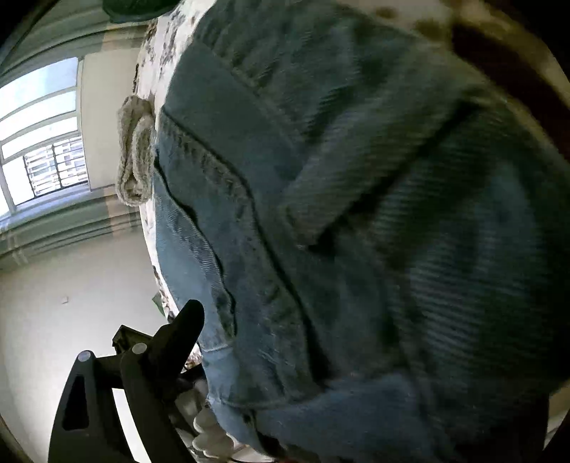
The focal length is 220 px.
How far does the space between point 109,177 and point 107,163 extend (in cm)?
14.5

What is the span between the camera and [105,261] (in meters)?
1.781

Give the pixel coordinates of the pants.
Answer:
(356, 232)

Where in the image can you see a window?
(39,142)

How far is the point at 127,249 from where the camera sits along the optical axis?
6.588 ft

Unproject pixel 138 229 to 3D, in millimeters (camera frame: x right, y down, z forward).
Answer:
(-1518, -122, 1965)

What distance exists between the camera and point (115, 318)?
1.508 metres

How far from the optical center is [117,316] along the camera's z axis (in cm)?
153.0

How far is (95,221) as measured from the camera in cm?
151.1

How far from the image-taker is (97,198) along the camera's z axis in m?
1.444

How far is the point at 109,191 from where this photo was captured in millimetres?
1519

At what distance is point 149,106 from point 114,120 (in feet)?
4.072

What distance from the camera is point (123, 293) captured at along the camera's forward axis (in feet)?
5.605

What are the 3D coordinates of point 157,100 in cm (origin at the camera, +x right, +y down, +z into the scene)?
(-31.3, -35.2, 39.8)
